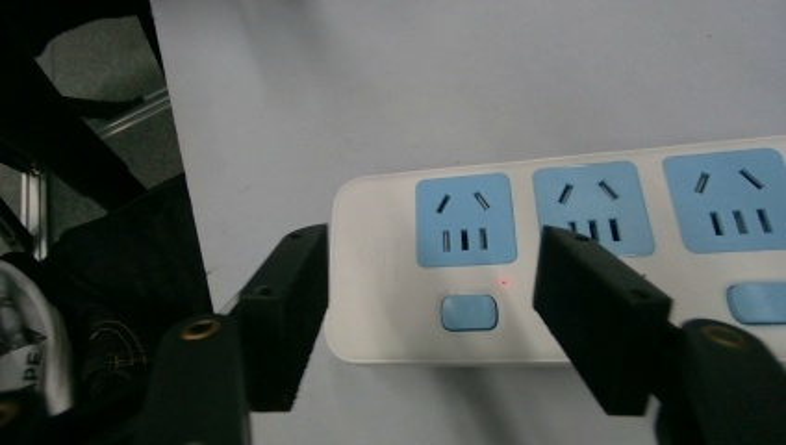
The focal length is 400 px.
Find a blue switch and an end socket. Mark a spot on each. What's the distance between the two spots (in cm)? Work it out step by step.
Blue switch: at (468, 312), depth ≈ 13.1 cm
End socket: at (464, 221), depth ≈ 14.3 cm
Offset across the image ≈ 3.0 cm
Depth offset = 14.3 - 13.1 = 1.2 cm
Total distance = sqrt(offset across the image^2 + depth offset^2) = sqrt(3.0^2 + 1.2^2) = 3.2 cm
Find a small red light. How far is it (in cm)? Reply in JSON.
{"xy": [503, 280], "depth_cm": 13.3}
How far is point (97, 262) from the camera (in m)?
0.333
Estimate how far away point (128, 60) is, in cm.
145.6
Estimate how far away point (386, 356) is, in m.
0.133
